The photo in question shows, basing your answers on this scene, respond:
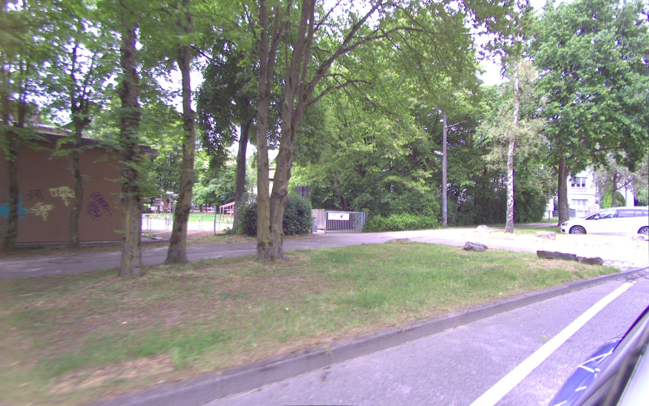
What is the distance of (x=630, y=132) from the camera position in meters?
17.8

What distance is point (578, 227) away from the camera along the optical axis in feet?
60.2

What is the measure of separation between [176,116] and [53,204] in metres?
7.91

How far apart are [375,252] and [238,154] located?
56.8 m

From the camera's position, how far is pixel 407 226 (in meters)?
20.6

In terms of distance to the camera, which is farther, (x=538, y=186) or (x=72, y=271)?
(x=538, y=186)

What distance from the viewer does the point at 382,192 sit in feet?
75.6

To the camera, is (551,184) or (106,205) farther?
(551,184)

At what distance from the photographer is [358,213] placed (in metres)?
25.0

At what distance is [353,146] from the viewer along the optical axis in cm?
2056

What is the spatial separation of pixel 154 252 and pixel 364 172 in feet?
61.4

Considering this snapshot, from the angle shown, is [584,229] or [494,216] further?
[494,216]

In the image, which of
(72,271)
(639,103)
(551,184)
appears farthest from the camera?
(551,184)

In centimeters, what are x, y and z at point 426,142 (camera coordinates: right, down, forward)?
(720, -368, 2265)

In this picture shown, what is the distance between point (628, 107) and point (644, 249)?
9.90 meters

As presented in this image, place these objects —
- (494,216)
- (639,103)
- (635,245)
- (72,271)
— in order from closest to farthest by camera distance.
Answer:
(72,271)
(635,245)
(639,103)
(494,216)

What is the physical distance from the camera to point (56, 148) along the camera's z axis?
40.1ft

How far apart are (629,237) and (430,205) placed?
10.4 metres

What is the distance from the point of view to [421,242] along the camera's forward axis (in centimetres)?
1278

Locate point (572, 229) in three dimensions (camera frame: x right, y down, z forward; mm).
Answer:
(13898, 1617, 18500)

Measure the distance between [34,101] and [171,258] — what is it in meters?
8.57

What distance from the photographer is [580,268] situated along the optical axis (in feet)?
22.7

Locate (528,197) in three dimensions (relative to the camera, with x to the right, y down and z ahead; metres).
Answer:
(18.81, -0.13, 30.34)
